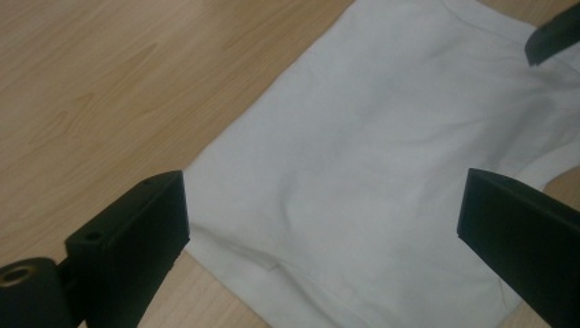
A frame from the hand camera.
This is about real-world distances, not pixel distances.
<question>What is the Euclidean distance between the spot at pixel [199, 223] and the spot at pixel [536, 33]? A rough figure will do.</question>
<answer>Roughly 9in.</answer>
<question>I'd like to know which is nearer the camera: the spot at pixel [536, 70] or the spot at pixel [199, 223].</question>
<answer>The spot at pixel [199, 223] is nearer.</answer>
<question>What depth would a depth sensor at the camera report for the spot at pixel [344, 234]? A rough figure will do.</question>
<answer>Approximately 8in.</answer>
